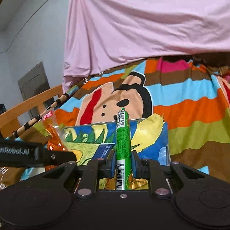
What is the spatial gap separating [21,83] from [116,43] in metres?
1.91

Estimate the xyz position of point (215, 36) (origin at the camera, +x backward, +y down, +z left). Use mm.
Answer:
(-327, -313, -376)

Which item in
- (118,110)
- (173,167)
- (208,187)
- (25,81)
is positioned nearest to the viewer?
(208,187)

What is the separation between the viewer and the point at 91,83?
657 millimetres

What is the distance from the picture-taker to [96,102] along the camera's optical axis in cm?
52.0

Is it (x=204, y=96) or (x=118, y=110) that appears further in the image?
(x=118, y=110)

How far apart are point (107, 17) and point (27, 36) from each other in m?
1.37

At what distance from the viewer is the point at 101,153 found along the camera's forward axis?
337 mm

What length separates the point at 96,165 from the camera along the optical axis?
0.09 m

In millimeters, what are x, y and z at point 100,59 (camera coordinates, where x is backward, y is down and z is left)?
(-784, -355, 96)

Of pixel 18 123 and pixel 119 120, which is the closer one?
pixel 119 120

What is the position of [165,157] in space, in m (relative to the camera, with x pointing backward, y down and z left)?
(-0.250, 0.088, -0.105)

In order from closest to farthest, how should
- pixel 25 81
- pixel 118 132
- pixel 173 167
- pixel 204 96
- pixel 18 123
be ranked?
pixel 173 167 → pixel 118 132 → pixel 204 96 → pixel 18 123 → pixel 25 81

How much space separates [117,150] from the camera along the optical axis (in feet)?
0.47

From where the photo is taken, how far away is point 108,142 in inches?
14.92

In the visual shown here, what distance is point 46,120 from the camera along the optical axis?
185mm

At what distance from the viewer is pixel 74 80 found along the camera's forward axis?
2.684 feet

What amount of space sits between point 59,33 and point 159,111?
4.180ft

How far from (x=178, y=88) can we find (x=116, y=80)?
0.26 meters

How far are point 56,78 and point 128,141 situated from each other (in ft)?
4.67

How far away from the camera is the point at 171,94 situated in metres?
0.40

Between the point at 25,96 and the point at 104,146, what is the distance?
212.8cm

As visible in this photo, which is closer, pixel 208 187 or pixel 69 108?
pixel 208 187
